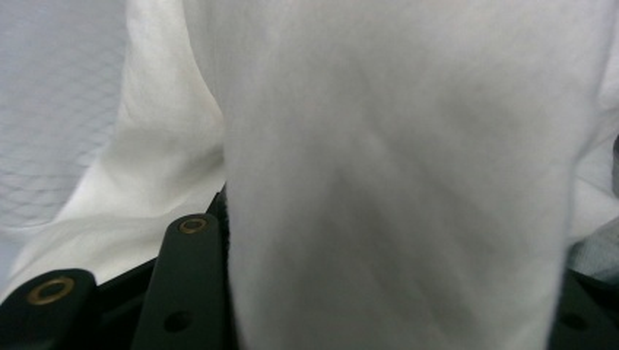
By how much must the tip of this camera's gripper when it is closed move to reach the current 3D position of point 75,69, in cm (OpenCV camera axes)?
(-14.0, -6.1, 6.3)

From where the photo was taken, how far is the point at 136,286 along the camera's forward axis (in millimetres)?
71

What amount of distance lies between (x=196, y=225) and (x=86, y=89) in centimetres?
14.3

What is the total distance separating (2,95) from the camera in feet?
0.548

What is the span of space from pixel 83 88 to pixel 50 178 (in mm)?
52

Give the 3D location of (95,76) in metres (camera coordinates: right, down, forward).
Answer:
(-0.119, -0.055, 0.175)

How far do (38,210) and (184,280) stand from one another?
0.146 metres

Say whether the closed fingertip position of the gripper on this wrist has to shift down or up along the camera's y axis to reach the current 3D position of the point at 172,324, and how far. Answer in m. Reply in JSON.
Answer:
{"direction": "down", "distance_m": 0.025}

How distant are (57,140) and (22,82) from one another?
0.038 meters

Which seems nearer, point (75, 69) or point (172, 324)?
point (172, 324)

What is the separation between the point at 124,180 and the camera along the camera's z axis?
0.471 ft

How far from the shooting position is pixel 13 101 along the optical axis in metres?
0.167

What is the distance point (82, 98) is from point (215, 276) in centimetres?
16.2

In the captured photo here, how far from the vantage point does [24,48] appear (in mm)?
173

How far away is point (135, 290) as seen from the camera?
71 millimetres

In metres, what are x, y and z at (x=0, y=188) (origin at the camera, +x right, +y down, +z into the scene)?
(-0.155, 0.007, 0.158)

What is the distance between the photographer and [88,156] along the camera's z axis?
16.7cm

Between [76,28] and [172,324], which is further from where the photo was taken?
[76,28]

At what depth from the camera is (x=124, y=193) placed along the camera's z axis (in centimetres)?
14.2

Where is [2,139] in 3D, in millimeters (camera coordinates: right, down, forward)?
(-159, -19, 163)

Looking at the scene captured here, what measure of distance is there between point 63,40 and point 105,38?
2.2cm

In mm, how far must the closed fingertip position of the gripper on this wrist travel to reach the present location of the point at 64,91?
163

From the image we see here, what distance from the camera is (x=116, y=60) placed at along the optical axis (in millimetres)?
177
